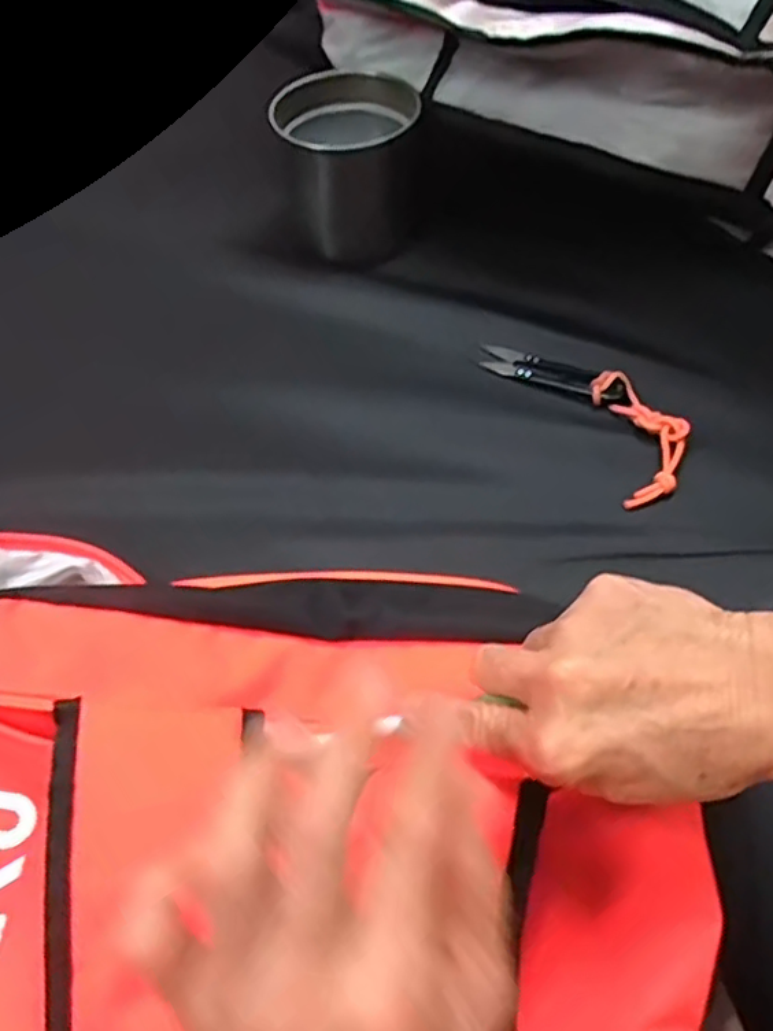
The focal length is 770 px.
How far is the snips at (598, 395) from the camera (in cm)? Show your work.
Edge pixels: (488, 344), (651, 504)
Physical size ≈ 14.1 cm
Apparent size = √((651 − 488)² + (504 − 344)²) = 228 px
Distance from the camera = focal length × physical size ÷ apparent size = 770 × 14.1 ÷ 228 = 47.6 cm
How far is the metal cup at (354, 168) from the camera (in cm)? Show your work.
Edge pixels: (344, 71), (346, 266)
Physical size ≈ 14.7 cm
Apparent size = √((346 − 344)² + (266 − 71)²) = 195 px
Distance from the camera = focal length × physical size ÷ apparent size = 770 × 14.7 ÷ 195 = 58.0 cm
